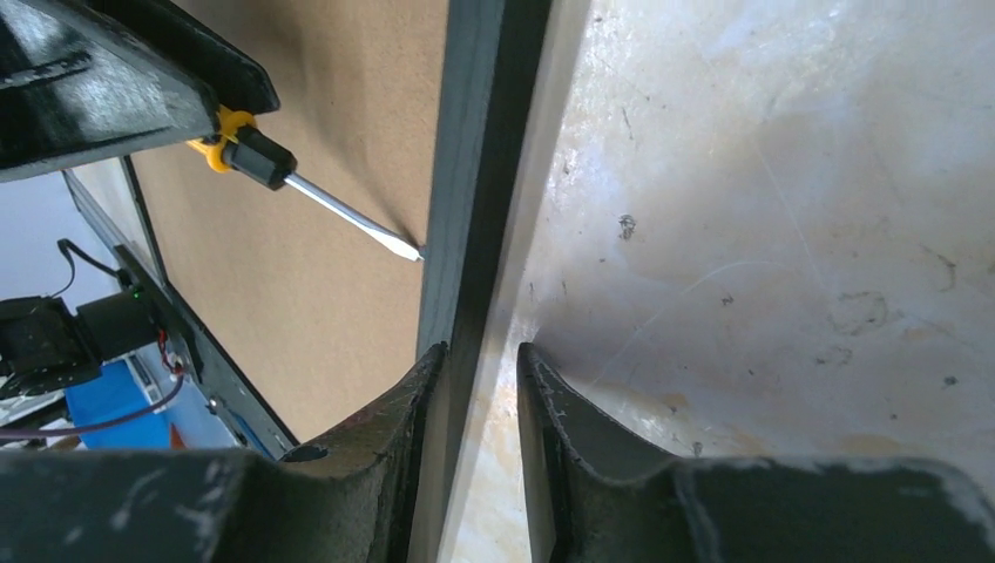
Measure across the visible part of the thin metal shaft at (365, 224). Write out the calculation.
Actual size: about 4.8 cm
Endpoints: (289, 175), (420, 259)
Size in pixels = sqrt((420 - 289)^2 + (259 - 175)^2) = 156 px
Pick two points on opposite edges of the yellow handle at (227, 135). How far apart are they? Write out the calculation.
Actual size: about 1.8 cm
Endpoints: (206, 158), (248, 114)
Size in pixels = sqrt((248 - 206)^2 + (158 - 114)^2) = 61 px
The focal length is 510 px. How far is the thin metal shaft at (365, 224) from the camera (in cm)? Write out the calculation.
Depth = focal length * actual size / size in pixels = 510 * 4.8 / 156 = 15.7 cm
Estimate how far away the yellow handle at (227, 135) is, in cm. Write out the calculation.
Depth = focal length * actual size / size in pixels = 510 * 1.8 / 61 = 15.0 cm
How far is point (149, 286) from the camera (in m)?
0.528
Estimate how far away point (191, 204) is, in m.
0.298
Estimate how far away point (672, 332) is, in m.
0.113
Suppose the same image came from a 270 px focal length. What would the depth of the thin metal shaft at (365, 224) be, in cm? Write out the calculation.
Depth = focal length * actual size / size in pixels = 270 * 4.8 / 156 = 8.3 cm
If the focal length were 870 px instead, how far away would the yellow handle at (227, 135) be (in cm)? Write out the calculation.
Depth = focal length * actual size / size in pixels = 870 * 1.8 / 61 = 25.7 cm
